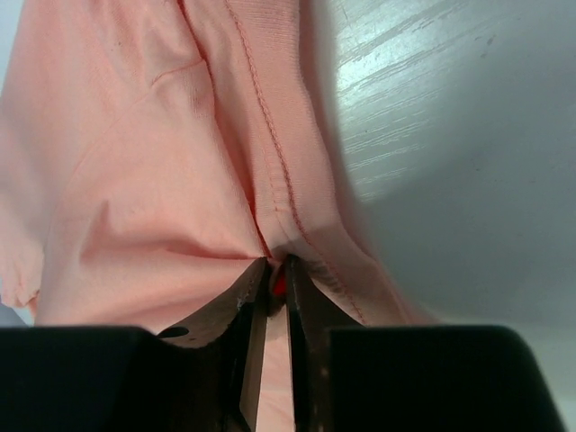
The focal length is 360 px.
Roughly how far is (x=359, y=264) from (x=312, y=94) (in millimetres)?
60

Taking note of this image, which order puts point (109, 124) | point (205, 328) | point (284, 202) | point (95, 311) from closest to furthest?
point (205, 328) < point (284, 202) < point (109, 124) < point (95, 311)

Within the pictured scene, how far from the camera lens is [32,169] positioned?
0.777 feet

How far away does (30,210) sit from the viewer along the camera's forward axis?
284mm

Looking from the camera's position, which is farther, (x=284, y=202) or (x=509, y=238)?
(x=284, y=202)

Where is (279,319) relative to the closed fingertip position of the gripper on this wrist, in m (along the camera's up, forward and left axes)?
(-0.029, 0.020, 0.000)

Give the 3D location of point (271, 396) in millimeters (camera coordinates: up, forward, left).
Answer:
(-111, 220, 11)

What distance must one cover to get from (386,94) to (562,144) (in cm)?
4.1

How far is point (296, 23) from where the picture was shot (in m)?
0.095

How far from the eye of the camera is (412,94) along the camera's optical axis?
89mm

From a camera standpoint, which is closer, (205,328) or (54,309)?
(205,328)

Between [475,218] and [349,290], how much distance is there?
0.182ft

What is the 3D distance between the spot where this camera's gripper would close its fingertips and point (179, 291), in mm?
67

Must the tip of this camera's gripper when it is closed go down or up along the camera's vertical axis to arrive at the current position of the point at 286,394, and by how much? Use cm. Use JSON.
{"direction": "down", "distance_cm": 8.5}

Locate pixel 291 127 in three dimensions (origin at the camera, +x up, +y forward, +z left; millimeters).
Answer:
(29, 112, 0)

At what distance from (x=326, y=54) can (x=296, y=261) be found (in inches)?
2.90

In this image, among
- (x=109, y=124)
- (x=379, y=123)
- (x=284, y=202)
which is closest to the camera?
(x=379, y=123)

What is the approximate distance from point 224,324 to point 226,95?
77 millimetres

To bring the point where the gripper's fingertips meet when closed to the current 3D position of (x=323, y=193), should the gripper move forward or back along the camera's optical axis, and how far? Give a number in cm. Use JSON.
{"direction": "back", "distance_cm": 3.2}

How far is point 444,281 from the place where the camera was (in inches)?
4.46

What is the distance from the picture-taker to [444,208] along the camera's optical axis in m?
0.101

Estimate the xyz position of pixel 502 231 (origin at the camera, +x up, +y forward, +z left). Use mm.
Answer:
(-4, 95, -57)

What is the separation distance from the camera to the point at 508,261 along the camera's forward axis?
0.323 feet

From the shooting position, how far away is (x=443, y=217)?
0.335ft

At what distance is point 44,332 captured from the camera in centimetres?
3.4

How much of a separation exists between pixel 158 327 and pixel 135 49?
5.78 inches

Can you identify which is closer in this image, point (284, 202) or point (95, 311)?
point (284, 202)
